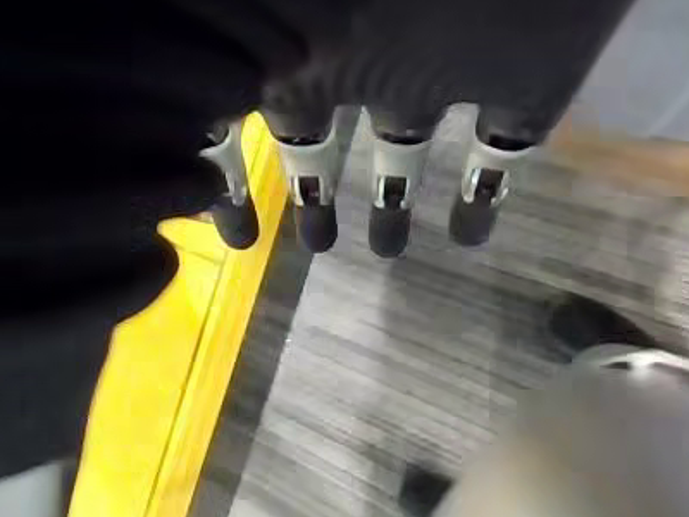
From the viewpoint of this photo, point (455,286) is 63.2 cm away.
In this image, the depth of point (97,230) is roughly 6.0 cm.
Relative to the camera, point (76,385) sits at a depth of 7.1 cm.
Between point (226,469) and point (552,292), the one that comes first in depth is point (552,292).
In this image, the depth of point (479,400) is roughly 61.2 cm.
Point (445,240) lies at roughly 64.0 cm from the camera.
